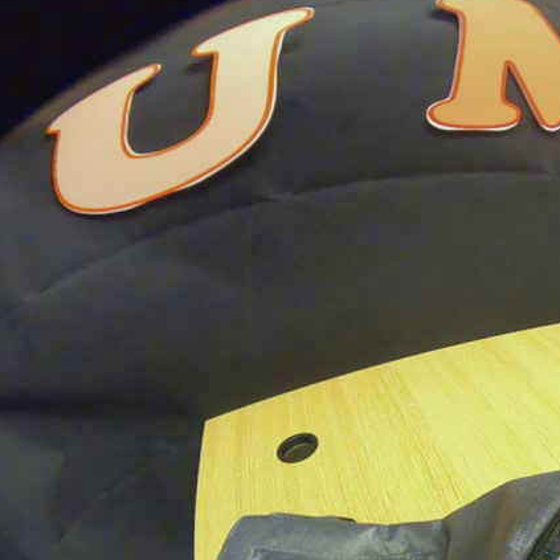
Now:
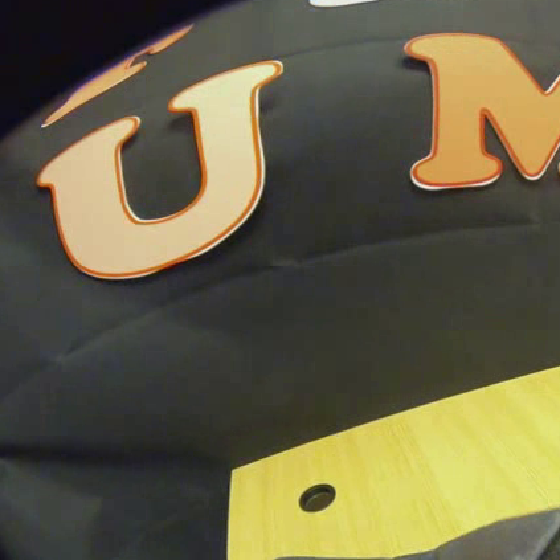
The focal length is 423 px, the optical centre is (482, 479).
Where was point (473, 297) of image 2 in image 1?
[478, 242]
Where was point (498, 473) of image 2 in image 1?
[499, 425]
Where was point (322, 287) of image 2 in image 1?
[319, 222]
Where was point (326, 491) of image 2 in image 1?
[308, 441]
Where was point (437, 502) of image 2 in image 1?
[432, 454]
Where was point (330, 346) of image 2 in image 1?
[321, 285]
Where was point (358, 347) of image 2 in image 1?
[351, 288]
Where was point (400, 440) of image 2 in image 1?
[391, 390]
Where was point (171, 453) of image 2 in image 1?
[142, 403]
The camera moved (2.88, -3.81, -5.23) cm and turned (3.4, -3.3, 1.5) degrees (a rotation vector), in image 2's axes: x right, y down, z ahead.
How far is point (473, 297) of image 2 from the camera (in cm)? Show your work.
Same point in image 1: (478, 242)
Lens distortion: too large to triangulate
Estimated depth ≈ 59.8 cm
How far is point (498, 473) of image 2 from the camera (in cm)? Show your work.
Same point in image 1: (499, 425)
Lens distortion: too large to triangulate
Estimated depth ≈ 59.9 cm
